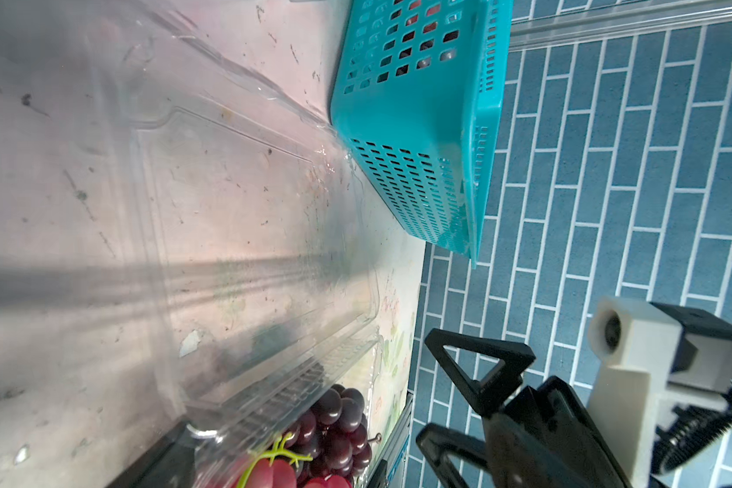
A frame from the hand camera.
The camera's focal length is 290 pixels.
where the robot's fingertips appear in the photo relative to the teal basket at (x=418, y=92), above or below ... below
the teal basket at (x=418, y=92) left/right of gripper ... right
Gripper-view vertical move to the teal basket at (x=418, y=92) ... up
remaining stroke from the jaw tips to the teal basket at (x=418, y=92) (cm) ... 12
